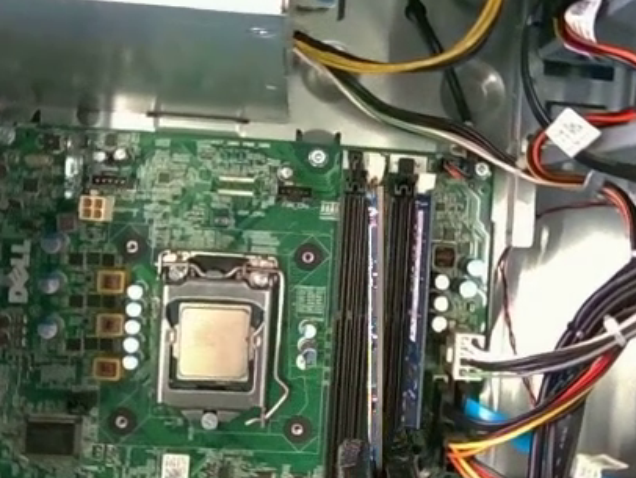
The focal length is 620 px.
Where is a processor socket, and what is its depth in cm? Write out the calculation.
Pixel: (221, 325)
Endpoints: (220, 416), (221, 254)
Span in pixels = √((221 − 220)² + (416 − 254)²) = 162 px
Real span ≈ 6.9 cm
Depth = focal length × real span / span in pixels = 620 × 6.9 / 162 = 26.4 cm
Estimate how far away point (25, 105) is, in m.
0.268
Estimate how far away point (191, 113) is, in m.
0.265
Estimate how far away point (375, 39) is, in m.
0.283
